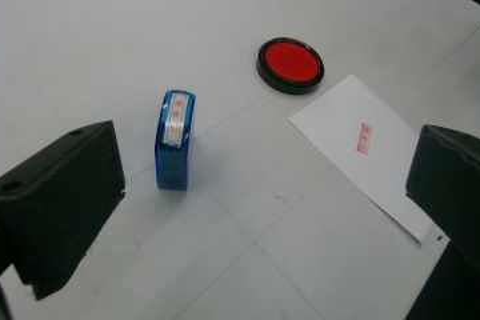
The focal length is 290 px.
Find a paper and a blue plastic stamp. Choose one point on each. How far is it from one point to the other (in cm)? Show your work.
Paper: pixel (348, 123), depth ≈ 27.7 cm
Blue plastic stamp: pixel (178, 108), depth ≈ 17.6 cm
Offset across the image ≈ 14.1 cm
Depth offset = 27.7 − 17.6 = 10.1 cm
Distance = √(offset across the image² + depth offset²) = √(14.1² + 10.1²) = 17.3 cm
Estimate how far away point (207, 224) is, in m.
0.20
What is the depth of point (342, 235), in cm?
21.7
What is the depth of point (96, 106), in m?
0.23
